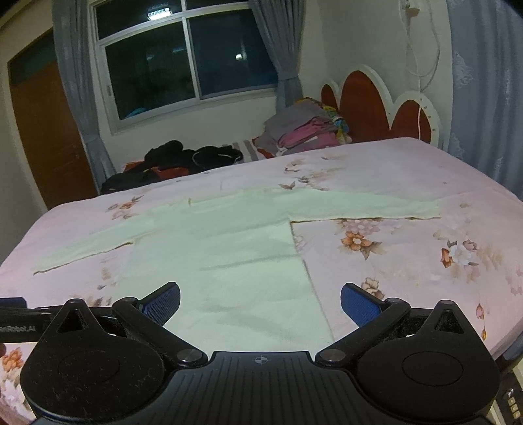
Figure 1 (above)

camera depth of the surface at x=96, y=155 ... 1798 millimetres
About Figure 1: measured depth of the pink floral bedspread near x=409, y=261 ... 385 millimetres
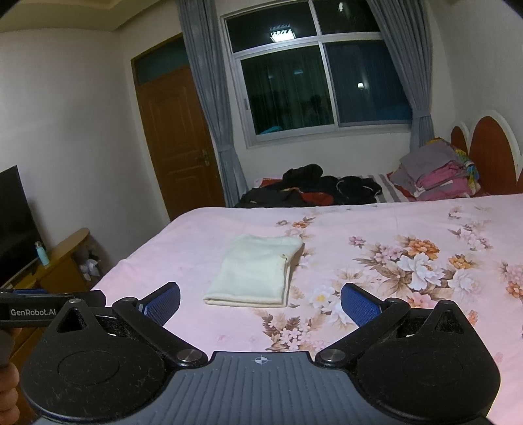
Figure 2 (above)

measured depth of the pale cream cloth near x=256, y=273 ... 581 millimetres
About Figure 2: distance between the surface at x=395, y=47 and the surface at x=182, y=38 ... 2101 millimetres
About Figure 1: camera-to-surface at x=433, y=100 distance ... 869 millimetres
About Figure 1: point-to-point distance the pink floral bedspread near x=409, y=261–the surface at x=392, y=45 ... 1378 millimetres
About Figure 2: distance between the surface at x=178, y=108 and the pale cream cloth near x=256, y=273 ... 2332 millimetres
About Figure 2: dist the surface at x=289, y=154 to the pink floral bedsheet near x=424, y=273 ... 1953 millimetres
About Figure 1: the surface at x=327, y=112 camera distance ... 1659 millimetres
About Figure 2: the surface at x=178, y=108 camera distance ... 2261 millimetres
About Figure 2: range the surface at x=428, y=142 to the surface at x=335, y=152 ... 883 millimetres
